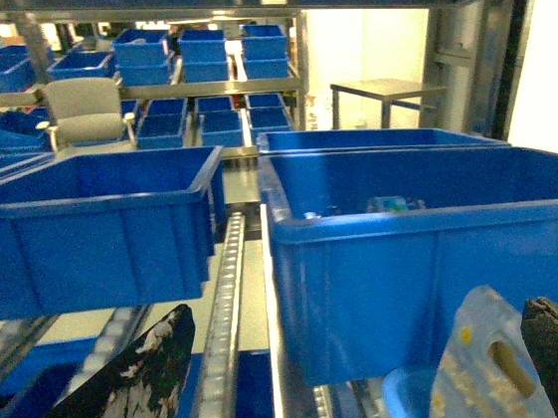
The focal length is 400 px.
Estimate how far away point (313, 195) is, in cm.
67.2
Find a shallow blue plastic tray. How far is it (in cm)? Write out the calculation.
Position in the image: (312, 141)
Opposite edges: (257, 143), (470, 135)
Apparent size = √((470 − 257)² + (143 − 135)²) = 213 px
Real size ≈ 46.5 cm
Depth = focal length × real size ÷ apparent size = 400 × 46.5 ÷ 213 = 87.3 cm
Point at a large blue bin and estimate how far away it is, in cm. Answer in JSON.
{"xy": [524, 222], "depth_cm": 36.1}
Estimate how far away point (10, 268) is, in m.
0.534
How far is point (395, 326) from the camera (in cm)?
37.2
